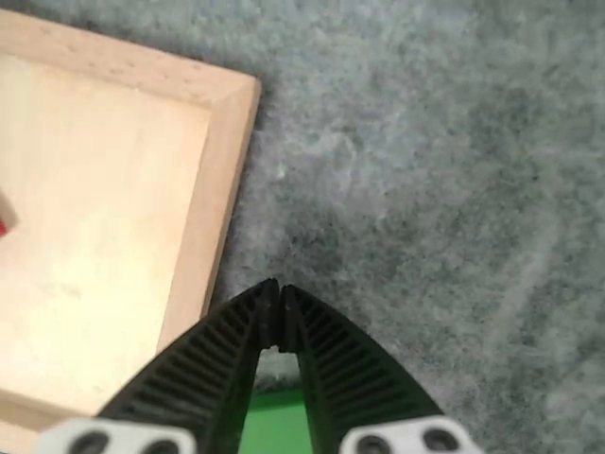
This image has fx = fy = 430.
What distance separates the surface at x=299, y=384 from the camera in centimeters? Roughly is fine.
About 13 cm.
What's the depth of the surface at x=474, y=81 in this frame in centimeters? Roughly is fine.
The depth is 11 cm.
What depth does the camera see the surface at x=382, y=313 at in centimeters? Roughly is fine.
Looks like 12 cm.
